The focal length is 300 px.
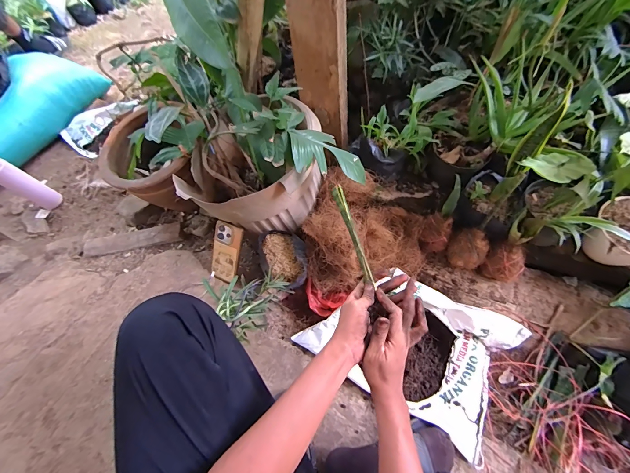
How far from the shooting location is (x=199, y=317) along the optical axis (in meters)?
0.417

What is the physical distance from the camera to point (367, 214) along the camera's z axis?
0.726 meters

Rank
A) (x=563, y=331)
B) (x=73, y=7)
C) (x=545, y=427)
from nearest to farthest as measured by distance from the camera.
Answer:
(x=545, y=427) → (x=563, y=331) → (x=73, y=7)

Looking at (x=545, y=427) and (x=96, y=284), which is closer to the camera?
(x=545, y=427)

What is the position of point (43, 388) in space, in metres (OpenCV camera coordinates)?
(-0.632, 0.353, 0.695)

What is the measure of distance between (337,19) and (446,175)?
470 millimetres

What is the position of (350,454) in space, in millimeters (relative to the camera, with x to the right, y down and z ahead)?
(61, 374, 514)

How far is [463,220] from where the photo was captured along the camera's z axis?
2.385 feet

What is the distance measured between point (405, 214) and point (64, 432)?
0.931 meters

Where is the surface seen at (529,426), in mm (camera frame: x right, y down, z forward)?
(456, 404, 636)

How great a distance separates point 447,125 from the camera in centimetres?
79.8

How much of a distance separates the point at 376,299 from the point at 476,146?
0.565 meters

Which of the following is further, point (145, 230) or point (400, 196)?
point (145, 230)

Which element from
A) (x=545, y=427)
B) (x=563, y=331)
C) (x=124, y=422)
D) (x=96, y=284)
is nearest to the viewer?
(x=124, y=422)

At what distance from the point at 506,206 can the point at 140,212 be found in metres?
1.058

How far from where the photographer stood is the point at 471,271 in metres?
0.776

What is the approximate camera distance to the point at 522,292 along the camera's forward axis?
0.745 m

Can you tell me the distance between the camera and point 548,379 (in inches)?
26.58

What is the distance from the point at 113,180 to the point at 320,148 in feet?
1.917

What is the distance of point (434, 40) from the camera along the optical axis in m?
0.909

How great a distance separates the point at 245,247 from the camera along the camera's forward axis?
860mm

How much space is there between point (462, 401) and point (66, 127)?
171.4 cm
